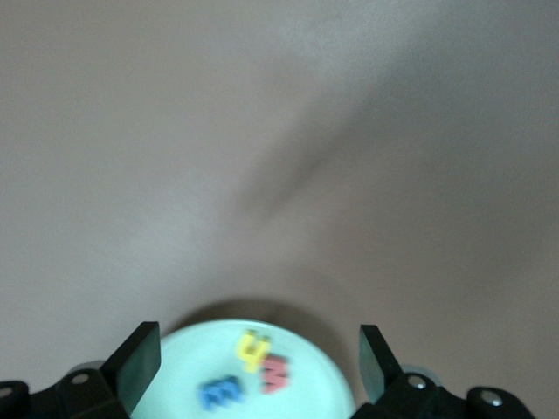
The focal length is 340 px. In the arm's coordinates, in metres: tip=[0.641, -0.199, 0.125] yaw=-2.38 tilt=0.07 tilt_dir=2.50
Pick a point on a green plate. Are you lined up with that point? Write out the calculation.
Green plate: at (220, 371)
Going straight down, the gripper lands at: (268, 261)
Error right in the image ~ -0.046 m
Error up in the image ~ -0.102 m
Image right, in the arm's axes = (cos(yaw), sin(yaw)) = (cos(-2.38), sin(-2.38)) = (-0.724, -0.690)
Image up, in the arm's axes = (-sin(yaw), cos(yaw)) = (0.690, -0.724)
Move = error right * image right + error up * image up = -0.046 * (-0.724, -0.690) + (-0.102) * (0.690, -0.724) = (-0.037, 0.106) m
Goal = tip + move = (0.641, -0.199) + (-0.037, 0.106) = (0.604, -0.093) m
Distance to move = sqrt((-0.037)**2 + 0.106**2) = 0.112 m
Lined up (within 0.02 m)? 0.112 >= 0.02, so no
